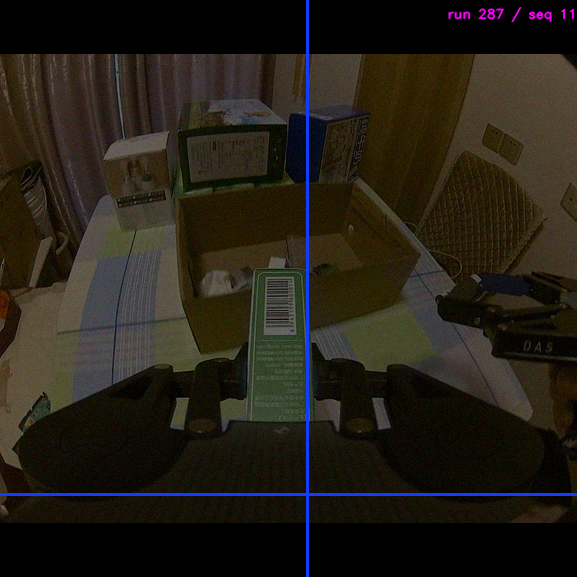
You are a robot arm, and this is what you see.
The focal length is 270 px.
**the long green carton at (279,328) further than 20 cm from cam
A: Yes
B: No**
B: No

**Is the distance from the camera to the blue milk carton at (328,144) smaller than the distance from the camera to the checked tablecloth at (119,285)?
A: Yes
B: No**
B: No

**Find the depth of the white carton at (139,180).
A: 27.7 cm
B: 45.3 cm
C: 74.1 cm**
B: 45.3 cm

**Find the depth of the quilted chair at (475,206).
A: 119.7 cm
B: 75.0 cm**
B: 75.0 cm

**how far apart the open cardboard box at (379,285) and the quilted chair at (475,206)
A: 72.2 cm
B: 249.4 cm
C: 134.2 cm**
A: 72.2 cm

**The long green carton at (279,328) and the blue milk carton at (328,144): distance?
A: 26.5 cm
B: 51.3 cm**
B: 51.3 cm

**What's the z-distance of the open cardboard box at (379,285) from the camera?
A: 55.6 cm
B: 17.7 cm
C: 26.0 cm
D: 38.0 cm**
D: 38.0 cm

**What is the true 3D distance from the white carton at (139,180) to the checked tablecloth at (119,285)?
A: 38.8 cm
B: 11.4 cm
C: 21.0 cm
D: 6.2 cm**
C: 21.0 cm

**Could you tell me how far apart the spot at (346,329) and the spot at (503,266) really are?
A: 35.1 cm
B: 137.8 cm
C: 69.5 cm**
C: 69.5 cm

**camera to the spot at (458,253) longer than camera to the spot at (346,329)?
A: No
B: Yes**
B: Yes

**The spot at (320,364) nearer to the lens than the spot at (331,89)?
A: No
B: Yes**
B: Yes

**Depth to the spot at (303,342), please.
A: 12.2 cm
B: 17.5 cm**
A: 12.2 cm

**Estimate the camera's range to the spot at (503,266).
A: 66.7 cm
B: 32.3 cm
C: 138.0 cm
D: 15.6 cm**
A: 66.7 cm

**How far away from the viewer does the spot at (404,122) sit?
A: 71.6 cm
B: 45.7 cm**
A: 71.6 cm

